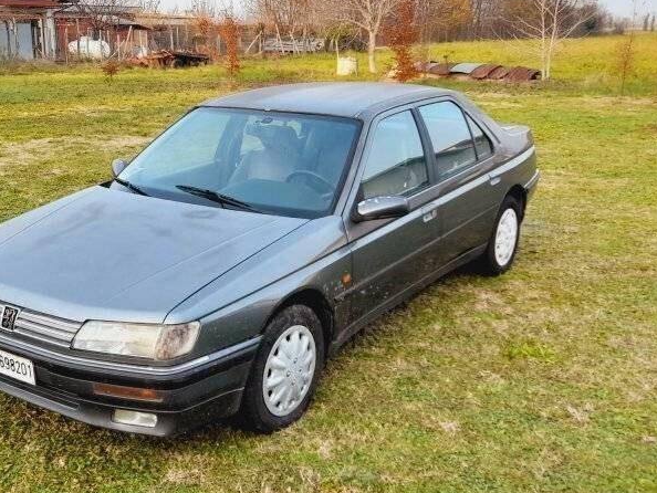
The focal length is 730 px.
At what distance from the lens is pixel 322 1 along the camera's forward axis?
121ft

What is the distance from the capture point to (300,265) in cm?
328

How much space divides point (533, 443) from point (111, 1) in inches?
1812

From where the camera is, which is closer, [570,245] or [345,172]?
[345,172]

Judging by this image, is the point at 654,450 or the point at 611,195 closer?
the point at 654,450

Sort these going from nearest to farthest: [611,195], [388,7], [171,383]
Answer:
[171,383] < [611,195] < [388,7]

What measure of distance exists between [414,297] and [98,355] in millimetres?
2654

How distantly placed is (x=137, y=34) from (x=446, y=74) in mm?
22337

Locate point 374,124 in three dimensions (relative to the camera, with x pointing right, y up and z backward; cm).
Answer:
(25, 68, -404)

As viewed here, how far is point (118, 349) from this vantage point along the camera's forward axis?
2.77m

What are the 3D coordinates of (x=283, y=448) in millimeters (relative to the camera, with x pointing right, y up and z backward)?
(-201, -899, -3237)

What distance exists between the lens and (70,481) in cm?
293

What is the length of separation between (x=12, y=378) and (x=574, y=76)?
946 inches

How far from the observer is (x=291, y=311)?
10.7ft

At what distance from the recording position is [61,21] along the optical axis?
3473 cm

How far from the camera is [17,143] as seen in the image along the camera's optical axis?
11.1m

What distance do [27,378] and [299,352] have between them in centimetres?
118

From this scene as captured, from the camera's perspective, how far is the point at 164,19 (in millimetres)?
38524

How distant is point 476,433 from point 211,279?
145cm

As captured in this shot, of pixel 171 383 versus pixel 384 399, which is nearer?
pixel 171 383

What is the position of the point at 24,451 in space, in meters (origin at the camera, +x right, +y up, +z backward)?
(-1.33, -0.90, -3.11)

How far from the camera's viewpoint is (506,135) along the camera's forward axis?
554cm

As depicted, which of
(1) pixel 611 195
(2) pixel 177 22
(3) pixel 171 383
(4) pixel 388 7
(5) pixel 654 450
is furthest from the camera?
(2) pixel 177 22
